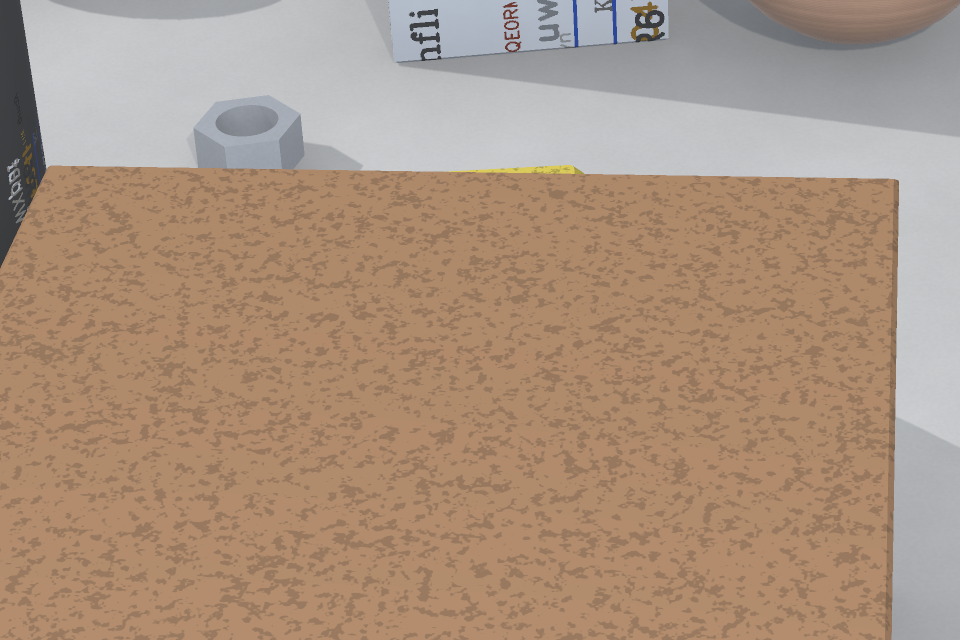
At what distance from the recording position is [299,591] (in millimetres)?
380

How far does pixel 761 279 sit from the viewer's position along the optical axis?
43.4cm

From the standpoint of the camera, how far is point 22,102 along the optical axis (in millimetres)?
547

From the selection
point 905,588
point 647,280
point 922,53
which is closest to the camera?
point 647,280

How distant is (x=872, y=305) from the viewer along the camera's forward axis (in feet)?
1.400

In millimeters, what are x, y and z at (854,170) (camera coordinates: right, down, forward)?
(76, -30, 611)

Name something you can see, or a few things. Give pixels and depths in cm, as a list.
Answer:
- nut [249,135]: 63.1 cm

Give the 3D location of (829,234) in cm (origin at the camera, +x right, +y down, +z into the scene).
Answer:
(5.1, -1.3, 44.3)

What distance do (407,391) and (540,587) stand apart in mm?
48

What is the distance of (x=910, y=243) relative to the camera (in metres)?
0.587

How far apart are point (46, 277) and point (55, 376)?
2.6cm

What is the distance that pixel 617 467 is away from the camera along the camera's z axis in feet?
1.305

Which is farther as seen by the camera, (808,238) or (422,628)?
(808,238)

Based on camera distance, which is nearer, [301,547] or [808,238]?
[301,547]

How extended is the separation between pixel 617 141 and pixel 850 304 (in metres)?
0.203

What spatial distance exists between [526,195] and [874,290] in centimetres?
5.8

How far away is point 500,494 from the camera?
39.4 cm

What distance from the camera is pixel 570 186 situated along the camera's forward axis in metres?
0.458
